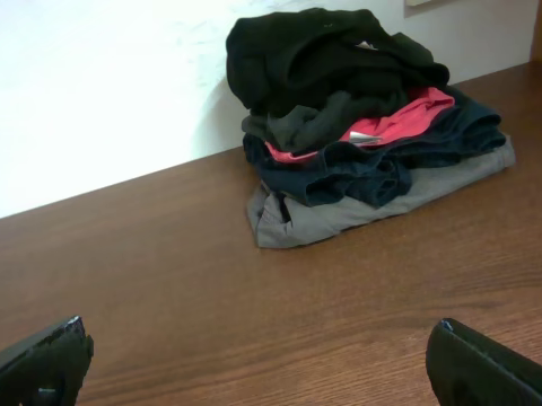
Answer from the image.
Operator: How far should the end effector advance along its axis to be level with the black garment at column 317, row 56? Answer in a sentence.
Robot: The gripper's remaining advance to be level with the black garment at column 317, row 56 is 33.5 cm.
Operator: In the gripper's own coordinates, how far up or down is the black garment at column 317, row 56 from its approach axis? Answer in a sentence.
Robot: The up/down offset of the black garment at column 317, row 56 from the tool axis, in the end effector's frame, is 5.1 cm up.
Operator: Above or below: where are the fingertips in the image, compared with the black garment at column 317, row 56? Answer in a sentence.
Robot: The fingertips appear below the black garment at column 317, row 56 in the image.
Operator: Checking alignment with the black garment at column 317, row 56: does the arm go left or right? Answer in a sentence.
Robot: To bring the tool in line with the black garment at column 317, row 56, nudge it right.
